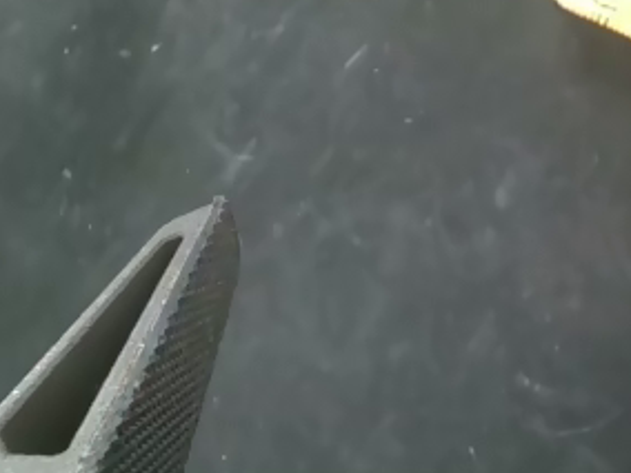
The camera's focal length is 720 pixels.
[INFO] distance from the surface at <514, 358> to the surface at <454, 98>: 114 mm
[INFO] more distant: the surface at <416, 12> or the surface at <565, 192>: The surface at <416, 12>
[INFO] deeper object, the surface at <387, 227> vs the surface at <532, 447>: The surface at <387, 227>
